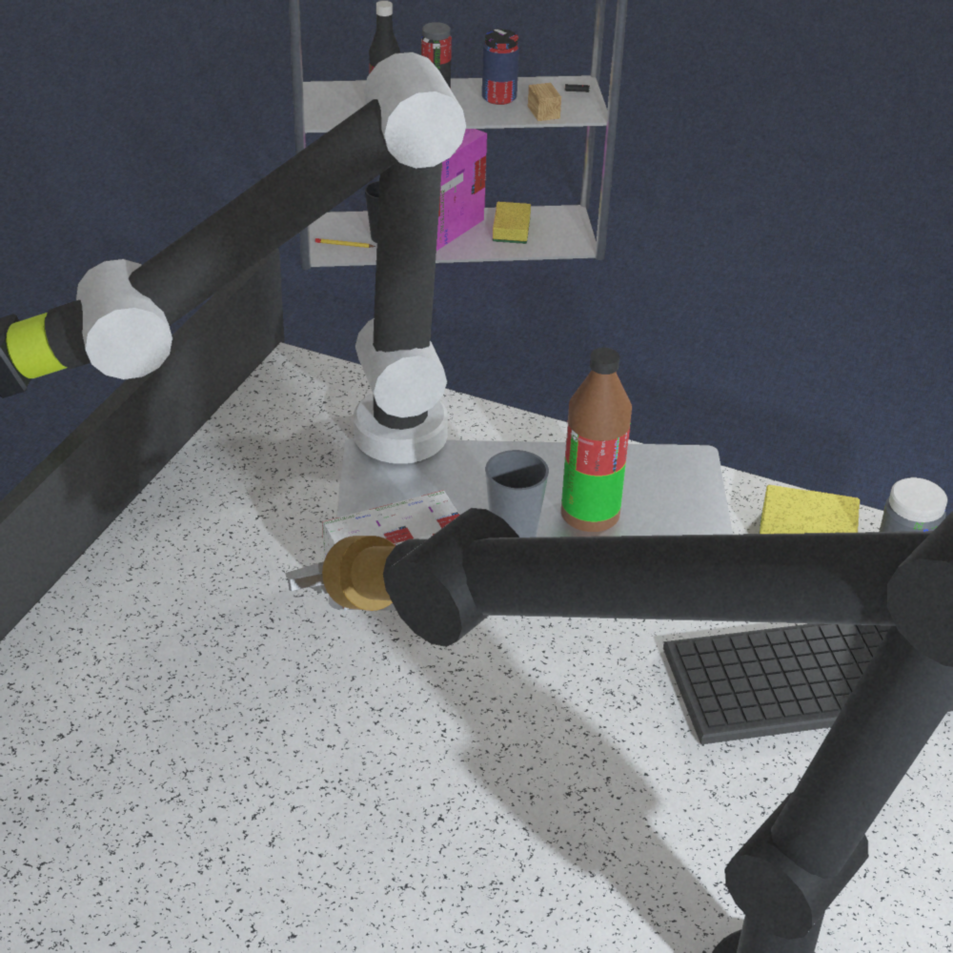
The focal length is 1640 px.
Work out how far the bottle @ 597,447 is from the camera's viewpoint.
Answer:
1.72 metres.
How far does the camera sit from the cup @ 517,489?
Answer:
1.68 metres.
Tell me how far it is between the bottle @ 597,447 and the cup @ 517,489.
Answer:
0.10 metres.
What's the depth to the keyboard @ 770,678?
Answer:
1.61 metres.
